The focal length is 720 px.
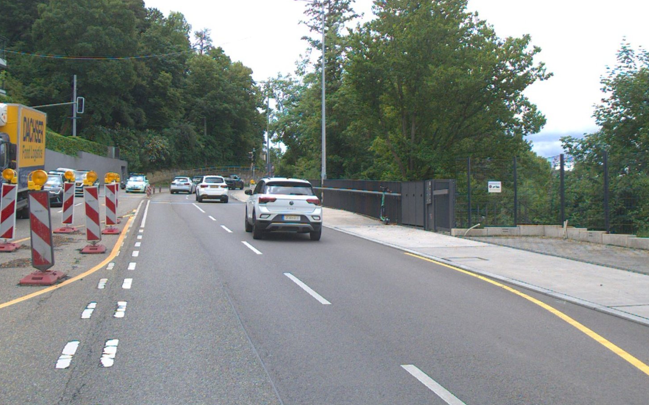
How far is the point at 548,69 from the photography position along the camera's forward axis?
2368 centimetres

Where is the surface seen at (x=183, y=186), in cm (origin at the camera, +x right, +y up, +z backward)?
(-1222, 128, -6201)

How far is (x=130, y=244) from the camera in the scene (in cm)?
1616

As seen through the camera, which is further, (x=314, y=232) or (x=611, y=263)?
(x=314, y=232)

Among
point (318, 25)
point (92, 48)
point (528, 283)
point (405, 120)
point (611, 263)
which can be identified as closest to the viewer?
point (528, 283)

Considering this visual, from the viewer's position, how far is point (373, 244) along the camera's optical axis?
720 inches

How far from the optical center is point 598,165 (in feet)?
71.4

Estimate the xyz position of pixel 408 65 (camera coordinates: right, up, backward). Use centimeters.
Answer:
(290, 453, -2496)

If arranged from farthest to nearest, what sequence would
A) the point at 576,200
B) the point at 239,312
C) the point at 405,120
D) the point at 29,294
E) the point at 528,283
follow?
the point at 405,120 > the point at 576,200 > the point at 528,283 > the point at 29,294 > the point at 239,312

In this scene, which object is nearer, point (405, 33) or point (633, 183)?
point (633, 183)

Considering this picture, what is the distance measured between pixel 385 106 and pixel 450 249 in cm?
1403

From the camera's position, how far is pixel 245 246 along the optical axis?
54.3ft

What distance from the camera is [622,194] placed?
20674mm

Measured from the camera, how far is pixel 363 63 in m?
26.3

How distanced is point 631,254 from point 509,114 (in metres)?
11.2

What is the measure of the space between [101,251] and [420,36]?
15585 mm

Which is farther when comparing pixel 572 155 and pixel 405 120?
pixel 405 120

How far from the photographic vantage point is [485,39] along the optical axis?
25.7 meters

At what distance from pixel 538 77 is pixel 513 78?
6.60 feet

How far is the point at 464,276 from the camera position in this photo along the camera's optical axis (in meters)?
12.4

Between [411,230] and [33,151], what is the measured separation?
1224cm

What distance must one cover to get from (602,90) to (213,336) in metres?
18.8

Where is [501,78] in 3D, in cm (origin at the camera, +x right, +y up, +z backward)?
(602, 403, -2466)
